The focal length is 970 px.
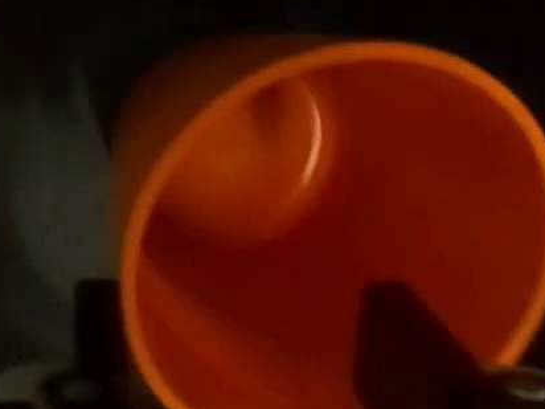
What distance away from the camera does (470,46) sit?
219mm

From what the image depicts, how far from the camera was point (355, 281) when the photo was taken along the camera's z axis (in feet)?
0.732

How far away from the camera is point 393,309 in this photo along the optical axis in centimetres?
16.0

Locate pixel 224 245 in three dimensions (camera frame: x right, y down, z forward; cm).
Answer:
(-1.3, 1.0, 25.0)

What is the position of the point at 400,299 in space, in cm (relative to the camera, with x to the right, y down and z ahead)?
(2.0, 1.5, 16.3)

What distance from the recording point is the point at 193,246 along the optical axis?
0.246 metres

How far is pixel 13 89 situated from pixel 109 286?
8.7 centimetres

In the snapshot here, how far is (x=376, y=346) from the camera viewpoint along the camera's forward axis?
164 mm

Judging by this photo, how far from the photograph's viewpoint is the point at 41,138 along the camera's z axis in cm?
23.5

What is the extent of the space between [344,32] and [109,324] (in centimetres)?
11.7

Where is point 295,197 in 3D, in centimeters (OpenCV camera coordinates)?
(0.5, -0.2, 25.0)

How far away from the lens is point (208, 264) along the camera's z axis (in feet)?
0.797

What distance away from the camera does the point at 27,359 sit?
240 mm

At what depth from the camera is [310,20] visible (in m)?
0.236

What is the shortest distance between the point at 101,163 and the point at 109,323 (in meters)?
0.103
